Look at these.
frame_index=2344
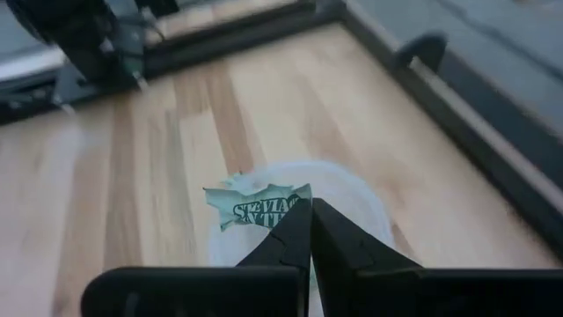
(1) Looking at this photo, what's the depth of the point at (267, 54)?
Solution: Approximately 41.5 centimeters.
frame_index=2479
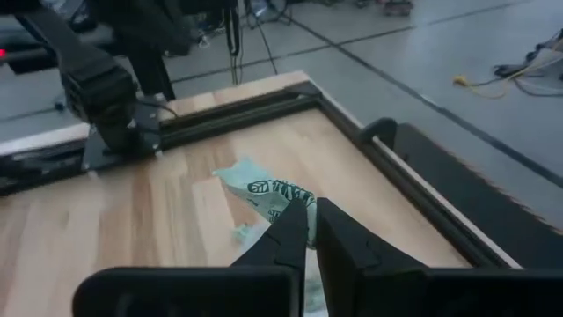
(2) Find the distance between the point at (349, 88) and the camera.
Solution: Approximately 241.8 centimeters.
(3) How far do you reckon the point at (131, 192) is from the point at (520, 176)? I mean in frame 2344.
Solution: Approximately 37.1 centimeters.
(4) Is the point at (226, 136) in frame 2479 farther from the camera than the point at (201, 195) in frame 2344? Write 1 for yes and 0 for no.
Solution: 1
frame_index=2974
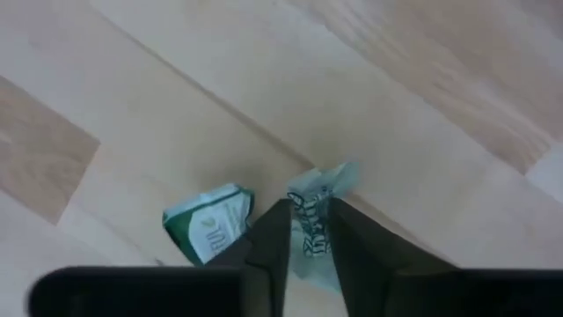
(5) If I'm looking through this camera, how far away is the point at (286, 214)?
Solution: Approximately 9.0 centimeters.
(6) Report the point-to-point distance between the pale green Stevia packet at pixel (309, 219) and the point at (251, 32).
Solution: Approximately 7.3 centimeters.
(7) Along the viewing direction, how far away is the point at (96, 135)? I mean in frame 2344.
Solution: Approximately 36.5 centimeters.
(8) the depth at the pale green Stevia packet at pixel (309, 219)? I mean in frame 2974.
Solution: Approximately 10.7 centimeters.
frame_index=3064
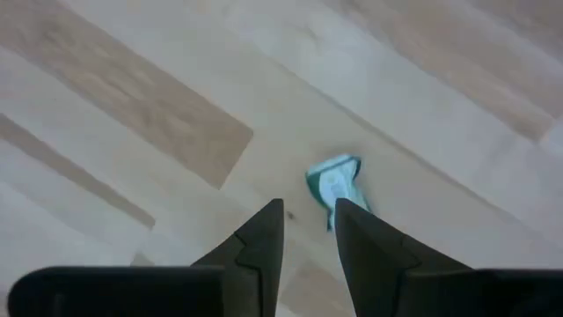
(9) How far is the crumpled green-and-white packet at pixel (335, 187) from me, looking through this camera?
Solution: Approximately 17.3 centimeters.
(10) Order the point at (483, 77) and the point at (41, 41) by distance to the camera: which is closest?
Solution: The point at (483, 77).
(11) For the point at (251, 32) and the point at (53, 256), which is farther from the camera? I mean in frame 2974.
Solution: The point at (53, 256).
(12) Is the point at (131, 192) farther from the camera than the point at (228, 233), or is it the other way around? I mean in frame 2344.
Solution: The point at (131, 192).
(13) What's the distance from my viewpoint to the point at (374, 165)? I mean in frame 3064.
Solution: Approximately 17.9 centimeters.
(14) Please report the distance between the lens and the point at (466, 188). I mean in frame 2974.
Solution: Approximately 11.1 centimeters.
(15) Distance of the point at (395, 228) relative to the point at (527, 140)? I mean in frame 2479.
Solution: Approximately 200.7 centimeters.
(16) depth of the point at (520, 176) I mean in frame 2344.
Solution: Approximately 24.2 centimeters.
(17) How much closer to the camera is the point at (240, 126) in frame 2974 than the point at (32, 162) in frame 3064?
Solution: 9.2 centimeters.
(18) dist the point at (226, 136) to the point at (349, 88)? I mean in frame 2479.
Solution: Approximately 208.8 centimeters.
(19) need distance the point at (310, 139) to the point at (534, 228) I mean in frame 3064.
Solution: Approximately 14.6 centimeters.
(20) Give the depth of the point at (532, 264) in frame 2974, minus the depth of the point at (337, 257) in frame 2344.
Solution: 4.8 centimeters.
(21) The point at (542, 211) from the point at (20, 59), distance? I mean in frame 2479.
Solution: Approximately 214.7 centimeters.
